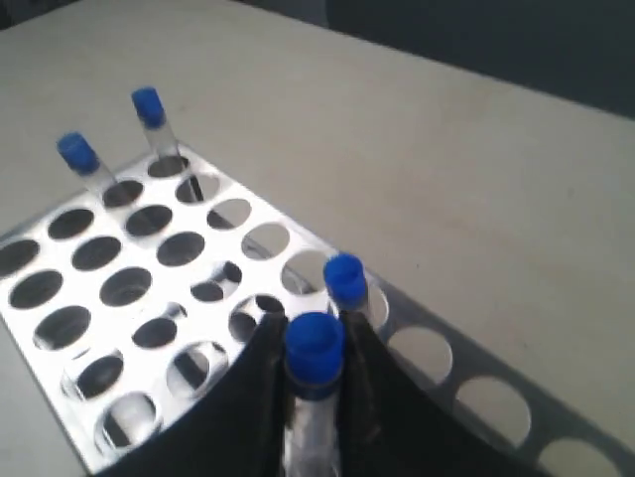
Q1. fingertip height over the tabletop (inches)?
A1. 4.9

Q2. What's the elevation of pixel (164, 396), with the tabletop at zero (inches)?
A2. 3.3

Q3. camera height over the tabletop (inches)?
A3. 9.1

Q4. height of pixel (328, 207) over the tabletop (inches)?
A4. 0.0

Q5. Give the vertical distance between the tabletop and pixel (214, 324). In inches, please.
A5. 3.3

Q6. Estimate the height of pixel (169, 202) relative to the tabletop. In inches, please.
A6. 3.4

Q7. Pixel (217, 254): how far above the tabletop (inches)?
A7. 3.3

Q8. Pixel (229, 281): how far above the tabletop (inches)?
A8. 3.2

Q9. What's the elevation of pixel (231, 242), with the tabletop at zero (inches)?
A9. 3.3

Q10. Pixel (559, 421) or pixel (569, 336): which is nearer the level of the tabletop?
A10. pixel (569, 336)

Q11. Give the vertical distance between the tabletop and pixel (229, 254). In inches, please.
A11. 3.3

